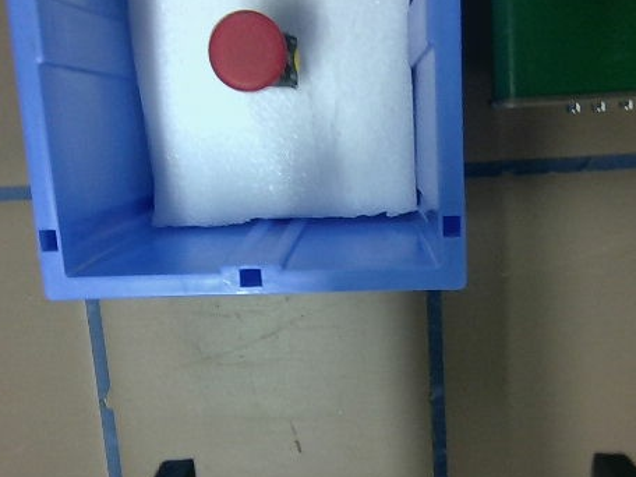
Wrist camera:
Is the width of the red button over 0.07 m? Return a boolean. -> False
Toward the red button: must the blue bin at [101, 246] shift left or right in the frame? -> right
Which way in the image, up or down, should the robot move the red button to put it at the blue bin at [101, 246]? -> down
